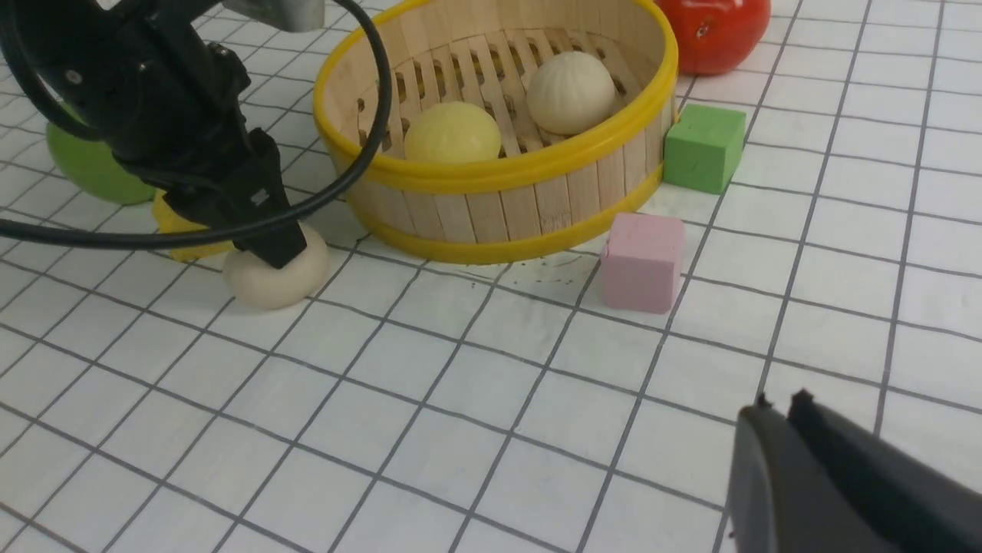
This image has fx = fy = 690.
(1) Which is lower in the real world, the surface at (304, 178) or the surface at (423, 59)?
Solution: surface at (304, 178)
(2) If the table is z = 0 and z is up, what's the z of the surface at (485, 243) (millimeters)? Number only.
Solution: 15
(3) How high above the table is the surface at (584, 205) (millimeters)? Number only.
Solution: 25
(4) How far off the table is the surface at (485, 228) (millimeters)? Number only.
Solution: 26
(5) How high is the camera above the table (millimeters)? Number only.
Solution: 274
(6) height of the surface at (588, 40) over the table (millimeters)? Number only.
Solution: 28
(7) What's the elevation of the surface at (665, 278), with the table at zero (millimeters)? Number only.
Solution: 25
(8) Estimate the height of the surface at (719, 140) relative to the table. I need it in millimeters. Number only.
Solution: 33
